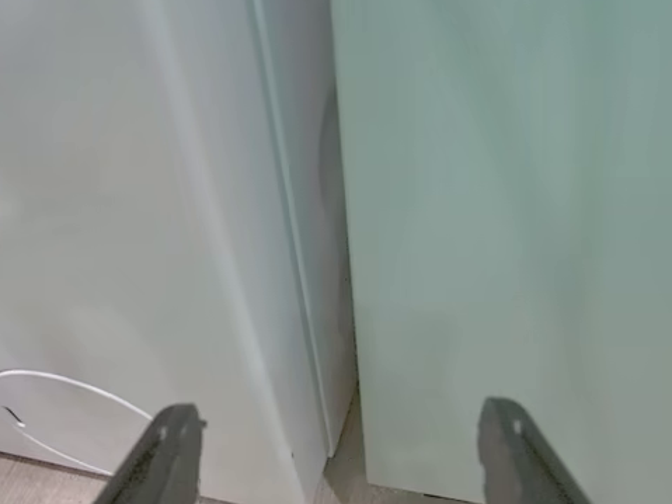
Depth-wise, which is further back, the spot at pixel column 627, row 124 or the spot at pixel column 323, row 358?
The spot at pixel column 323, row 358

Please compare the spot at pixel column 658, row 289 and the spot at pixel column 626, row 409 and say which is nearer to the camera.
The spot at pixel column 658, row 289

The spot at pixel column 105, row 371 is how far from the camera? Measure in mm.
294 mm

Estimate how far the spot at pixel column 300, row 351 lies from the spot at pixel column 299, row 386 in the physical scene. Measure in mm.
22 mm

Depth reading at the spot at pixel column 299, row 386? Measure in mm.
300 mm

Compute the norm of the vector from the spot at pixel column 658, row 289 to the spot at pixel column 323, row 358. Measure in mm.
163 mm

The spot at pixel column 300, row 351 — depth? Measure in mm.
286 mm

